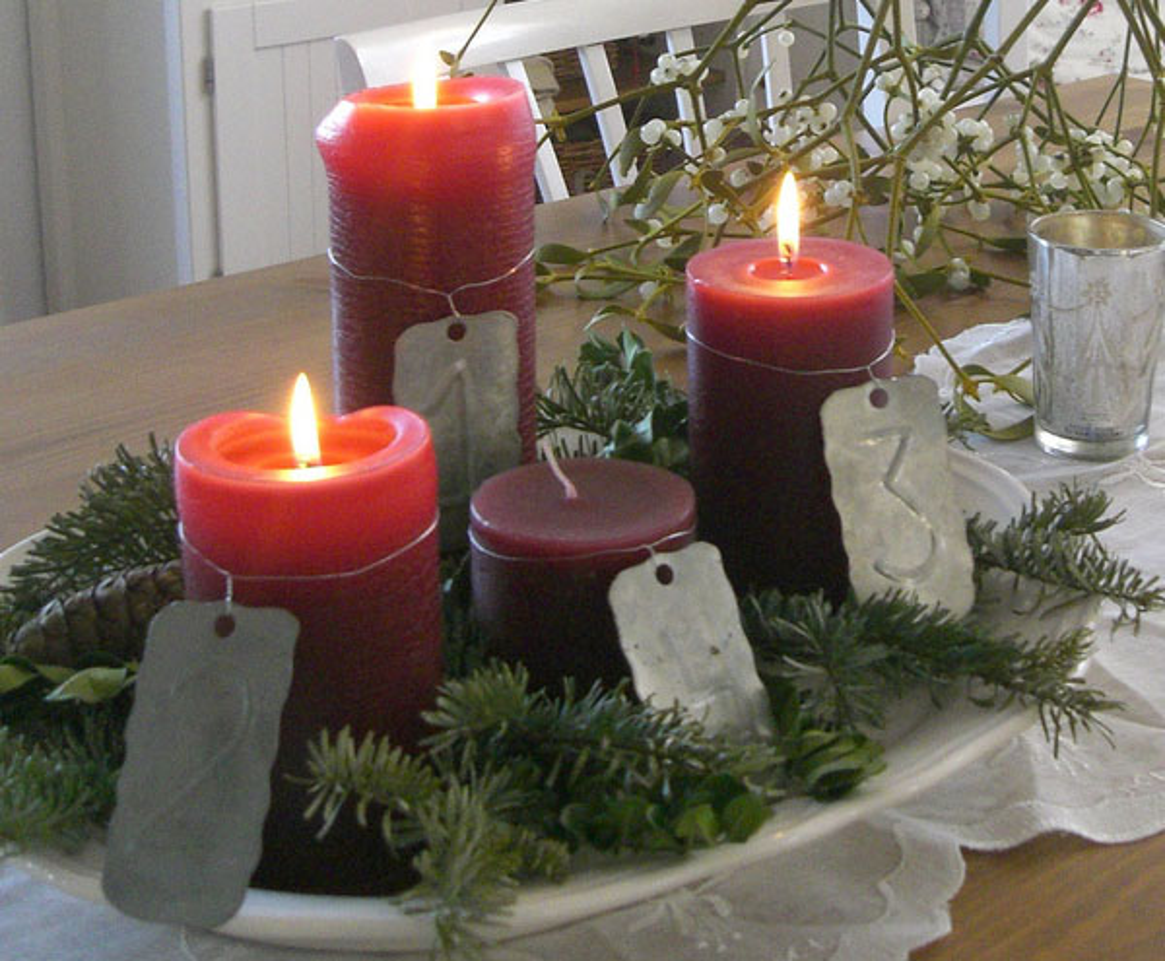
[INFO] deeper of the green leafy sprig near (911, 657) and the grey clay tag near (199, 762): the green leafy sprig
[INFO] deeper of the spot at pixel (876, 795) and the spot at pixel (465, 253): the spot at pixel (465, 253)
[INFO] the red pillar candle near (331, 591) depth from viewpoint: 26.6 inches
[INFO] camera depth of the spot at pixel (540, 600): 29.3 inches
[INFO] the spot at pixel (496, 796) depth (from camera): 26.7 inches
